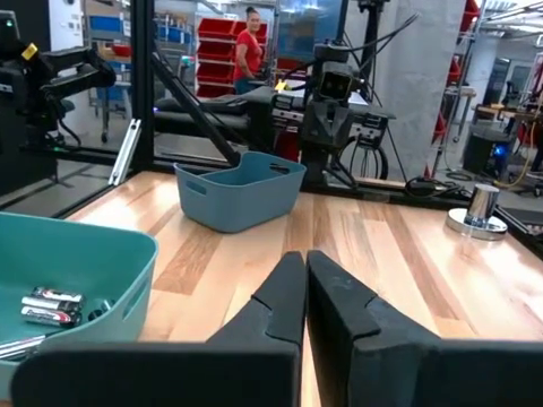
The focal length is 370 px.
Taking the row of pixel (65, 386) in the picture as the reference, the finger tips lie above it.
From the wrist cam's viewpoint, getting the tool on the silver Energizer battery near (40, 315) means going down.
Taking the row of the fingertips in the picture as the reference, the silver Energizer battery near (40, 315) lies below it.
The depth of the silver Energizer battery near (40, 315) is 32.4 centimeters.
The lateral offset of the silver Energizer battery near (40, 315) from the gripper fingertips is 21.3 centimeters to the left.
